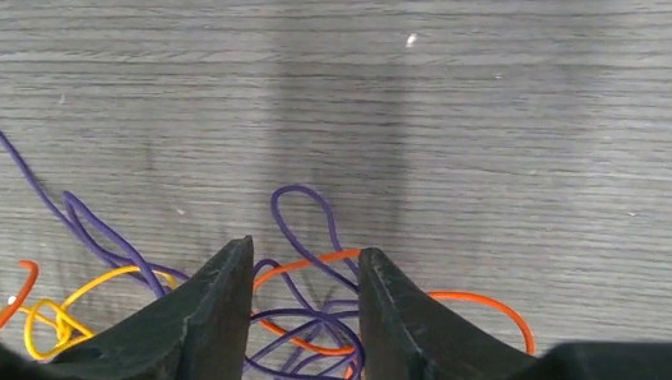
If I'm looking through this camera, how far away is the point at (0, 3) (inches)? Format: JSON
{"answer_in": 6.7}
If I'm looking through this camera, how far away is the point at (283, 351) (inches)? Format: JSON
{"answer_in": 7.6}
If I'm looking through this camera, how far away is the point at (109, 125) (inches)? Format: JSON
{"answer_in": 7.0}
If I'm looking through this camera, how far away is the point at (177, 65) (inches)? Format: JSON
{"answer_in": 6.6}
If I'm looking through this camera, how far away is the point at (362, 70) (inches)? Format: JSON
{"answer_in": 6.4}
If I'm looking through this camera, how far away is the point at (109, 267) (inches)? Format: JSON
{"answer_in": 7.6}
